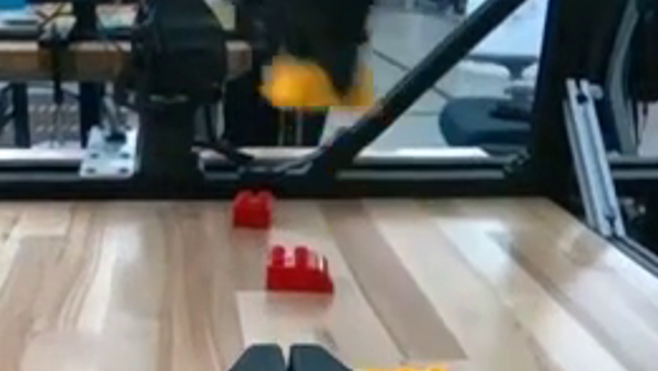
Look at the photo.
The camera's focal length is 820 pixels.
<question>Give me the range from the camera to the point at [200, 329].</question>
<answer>51 centimetres</answer>
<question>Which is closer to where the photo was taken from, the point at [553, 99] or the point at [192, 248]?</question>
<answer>the point at [192, 248]</answer>
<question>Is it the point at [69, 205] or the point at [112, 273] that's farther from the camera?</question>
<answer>the point at [69, 205]</answer>
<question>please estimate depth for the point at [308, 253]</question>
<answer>60 centimetres</answer>
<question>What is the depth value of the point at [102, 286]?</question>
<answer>56 centimetres</answer>
